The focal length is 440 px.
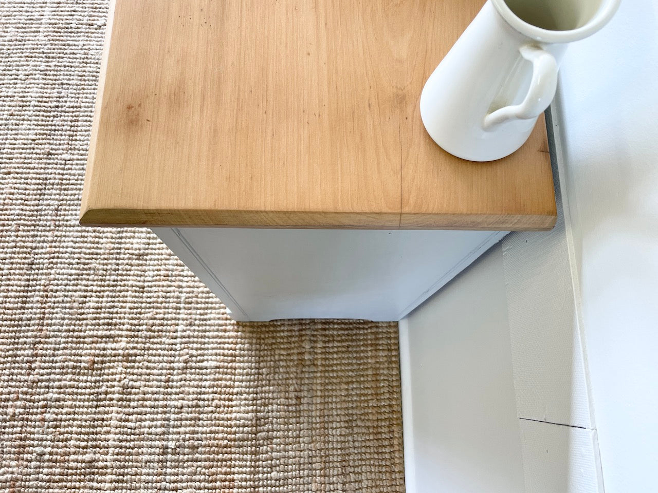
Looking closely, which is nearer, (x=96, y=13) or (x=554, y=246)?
(x=554, y=246)

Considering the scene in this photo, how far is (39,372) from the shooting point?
0.90 m

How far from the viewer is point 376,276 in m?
0.59

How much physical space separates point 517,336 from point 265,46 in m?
0.37

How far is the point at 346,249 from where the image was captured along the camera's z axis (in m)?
0.49

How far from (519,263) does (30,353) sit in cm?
95

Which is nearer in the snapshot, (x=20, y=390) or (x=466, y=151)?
(x=466, y=151)

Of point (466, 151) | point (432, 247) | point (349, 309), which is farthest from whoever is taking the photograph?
point (349, 309)

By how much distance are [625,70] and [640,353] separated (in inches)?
8.0

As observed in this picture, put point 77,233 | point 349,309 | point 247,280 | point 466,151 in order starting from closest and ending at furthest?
point 466,151, point 247,280, point 349,309, point 77,233

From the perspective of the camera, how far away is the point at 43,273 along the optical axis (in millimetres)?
948

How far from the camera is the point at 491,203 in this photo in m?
0.38

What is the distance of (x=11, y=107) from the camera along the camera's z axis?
3.40 feet

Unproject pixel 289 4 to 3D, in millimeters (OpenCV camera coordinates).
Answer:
(-39, -239, 438)

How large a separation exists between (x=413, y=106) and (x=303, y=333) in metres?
0.63

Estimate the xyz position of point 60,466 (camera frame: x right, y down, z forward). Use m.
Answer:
(-0.52, 0.43, 0.86)

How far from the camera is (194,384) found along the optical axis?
0.90 metres

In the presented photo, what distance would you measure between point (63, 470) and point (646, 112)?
1.06 metres

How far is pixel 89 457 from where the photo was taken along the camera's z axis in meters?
0.86

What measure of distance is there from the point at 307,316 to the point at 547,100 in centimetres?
67

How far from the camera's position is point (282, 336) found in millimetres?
933

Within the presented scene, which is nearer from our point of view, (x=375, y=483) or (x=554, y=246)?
(x=554, y=246)

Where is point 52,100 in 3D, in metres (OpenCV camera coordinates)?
(-0.65, -0.34, 1.04)
